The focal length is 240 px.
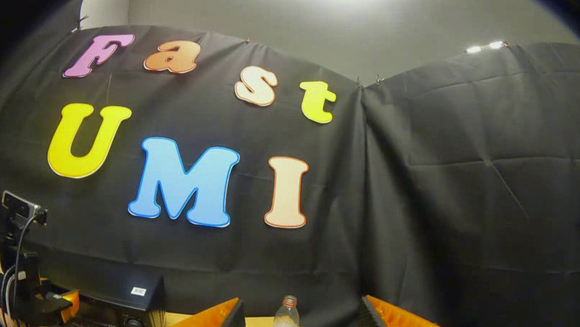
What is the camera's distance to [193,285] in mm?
576

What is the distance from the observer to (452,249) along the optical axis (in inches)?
23.77

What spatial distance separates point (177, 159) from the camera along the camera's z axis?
689 mm

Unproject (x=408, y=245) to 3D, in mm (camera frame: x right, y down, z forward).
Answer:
(460, 340, 753)

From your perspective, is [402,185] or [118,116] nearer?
[118,116]

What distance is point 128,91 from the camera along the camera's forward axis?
67.0 centimetres

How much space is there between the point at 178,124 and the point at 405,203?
915mm

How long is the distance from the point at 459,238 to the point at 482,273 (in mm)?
171

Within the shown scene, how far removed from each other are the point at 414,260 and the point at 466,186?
371mm

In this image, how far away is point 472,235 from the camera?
563 millimetres

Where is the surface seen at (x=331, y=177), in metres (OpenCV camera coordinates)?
(0.171, 0.062, 0.949)

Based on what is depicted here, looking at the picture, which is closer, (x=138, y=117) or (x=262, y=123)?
(x=138, y=117)

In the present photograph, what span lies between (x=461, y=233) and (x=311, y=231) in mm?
556

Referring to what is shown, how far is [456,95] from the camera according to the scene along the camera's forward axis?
0.765 m

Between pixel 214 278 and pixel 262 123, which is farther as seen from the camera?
pixel 262 123

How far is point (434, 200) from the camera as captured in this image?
0.718 metres

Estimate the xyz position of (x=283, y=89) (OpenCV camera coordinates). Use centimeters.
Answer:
(-3.3, -37.8, 99.1)

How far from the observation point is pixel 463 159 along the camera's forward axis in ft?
2.231

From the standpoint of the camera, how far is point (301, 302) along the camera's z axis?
2.299 feet

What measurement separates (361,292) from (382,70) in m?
1.493

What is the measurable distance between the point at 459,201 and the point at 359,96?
2.763 ft
